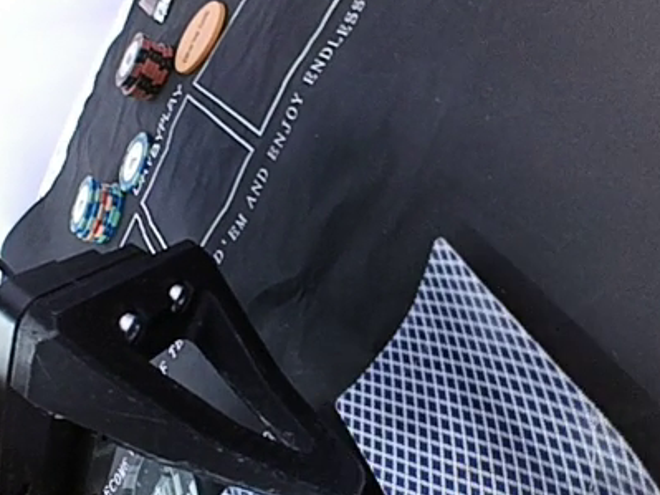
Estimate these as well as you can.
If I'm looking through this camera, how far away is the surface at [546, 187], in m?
Approx. 0.130 m
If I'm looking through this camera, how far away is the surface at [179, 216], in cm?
Approx. 27.7 cm
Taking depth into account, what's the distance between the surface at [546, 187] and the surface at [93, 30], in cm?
Approx. 62.2 cm
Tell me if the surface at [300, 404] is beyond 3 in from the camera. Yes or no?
Yes
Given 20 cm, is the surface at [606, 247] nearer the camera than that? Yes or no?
Yes
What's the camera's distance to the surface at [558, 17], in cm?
Approx. 13.7 cm
